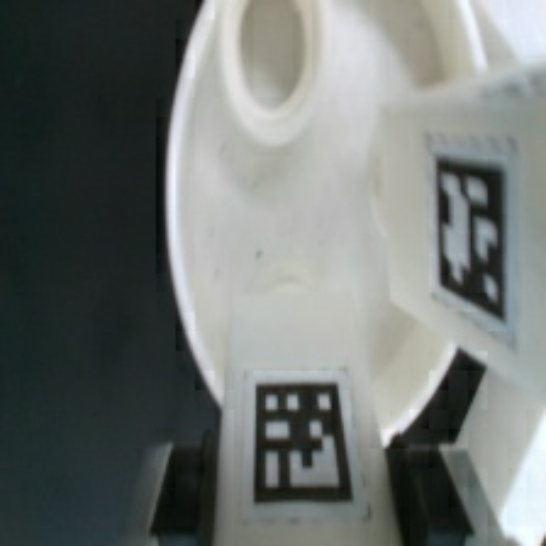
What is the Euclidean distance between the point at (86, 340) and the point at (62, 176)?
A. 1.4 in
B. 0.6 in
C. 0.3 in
A. 1.4 in
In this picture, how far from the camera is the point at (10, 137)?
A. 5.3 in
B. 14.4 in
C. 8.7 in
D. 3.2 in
A. 5.3 in
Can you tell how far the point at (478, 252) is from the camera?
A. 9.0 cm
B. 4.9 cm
A. 9.0 cm
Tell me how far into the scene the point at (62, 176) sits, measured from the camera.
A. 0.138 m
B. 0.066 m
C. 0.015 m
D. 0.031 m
A. 0.138 m
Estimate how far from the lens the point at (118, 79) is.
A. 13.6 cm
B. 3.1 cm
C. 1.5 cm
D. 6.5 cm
A. 13.6 cm
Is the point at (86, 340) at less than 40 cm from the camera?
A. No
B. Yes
B. Yes
